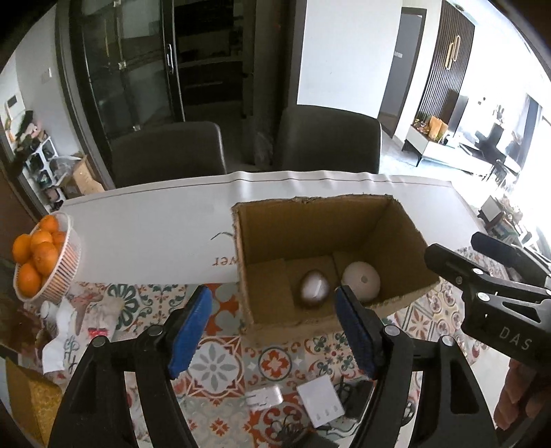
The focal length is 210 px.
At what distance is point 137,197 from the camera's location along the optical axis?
47.0 cm

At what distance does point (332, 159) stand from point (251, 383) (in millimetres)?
691

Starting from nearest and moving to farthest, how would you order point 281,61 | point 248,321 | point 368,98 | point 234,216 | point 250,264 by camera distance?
point 248,321
point 234,216
point 250,264
point 281,61
point 368,98

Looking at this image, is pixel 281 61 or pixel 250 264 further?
pixel 281 61

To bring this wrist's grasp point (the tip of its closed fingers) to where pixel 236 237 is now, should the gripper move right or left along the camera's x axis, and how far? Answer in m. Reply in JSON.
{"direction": "left", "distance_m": 0.038}

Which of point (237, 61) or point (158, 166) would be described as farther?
point (237, 61)

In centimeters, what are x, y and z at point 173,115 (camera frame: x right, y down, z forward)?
(-67.1, -79.3, 114.4)

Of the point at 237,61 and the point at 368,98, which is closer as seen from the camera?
the point at 368,98

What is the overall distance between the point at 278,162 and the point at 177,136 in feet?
1.170

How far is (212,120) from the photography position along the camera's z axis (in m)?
2.341

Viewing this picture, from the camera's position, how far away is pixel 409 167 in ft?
6.687

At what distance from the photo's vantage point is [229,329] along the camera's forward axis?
30.3 centimetres

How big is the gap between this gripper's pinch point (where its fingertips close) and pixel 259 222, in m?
0.152

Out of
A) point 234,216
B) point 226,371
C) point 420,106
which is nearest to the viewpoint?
point 234,216

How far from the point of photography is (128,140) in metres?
0.473

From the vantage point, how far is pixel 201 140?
507 mm

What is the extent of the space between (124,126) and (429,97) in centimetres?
317.3

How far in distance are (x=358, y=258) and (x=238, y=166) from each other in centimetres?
155.6

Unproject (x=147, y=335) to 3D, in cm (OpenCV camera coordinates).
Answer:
(-5.1, 4.1, 6.9)

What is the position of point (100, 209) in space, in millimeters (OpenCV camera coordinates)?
(-480, -71, 443)

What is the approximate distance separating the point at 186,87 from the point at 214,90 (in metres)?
0.433

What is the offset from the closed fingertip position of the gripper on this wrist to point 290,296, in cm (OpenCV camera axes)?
(2.8, 6.4, 19.9)

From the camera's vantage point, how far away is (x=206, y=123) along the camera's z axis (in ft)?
1.635

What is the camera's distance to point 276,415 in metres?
0.224

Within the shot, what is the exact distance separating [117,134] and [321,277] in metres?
1.713

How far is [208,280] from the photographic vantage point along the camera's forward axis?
0.353 metres

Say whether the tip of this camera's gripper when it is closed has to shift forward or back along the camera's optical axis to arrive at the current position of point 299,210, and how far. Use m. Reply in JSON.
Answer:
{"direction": "forward", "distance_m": 0.134}
